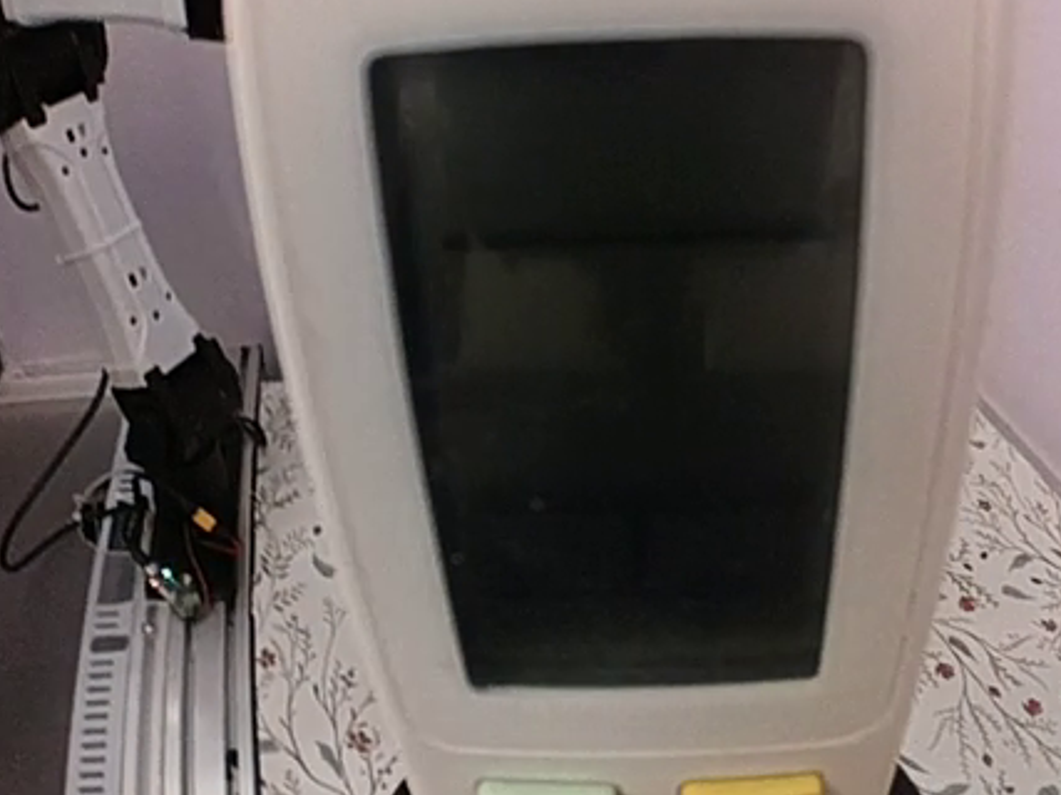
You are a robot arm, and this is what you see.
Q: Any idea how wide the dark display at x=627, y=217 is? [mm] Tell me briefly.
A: In reality, the dark display at x=627, y=217 is 24 millimetres wide.
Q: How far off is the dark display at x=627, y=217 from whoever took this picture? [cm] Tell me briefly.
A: The depth of the dark display at x=627, y=217 is 4 centimetres.
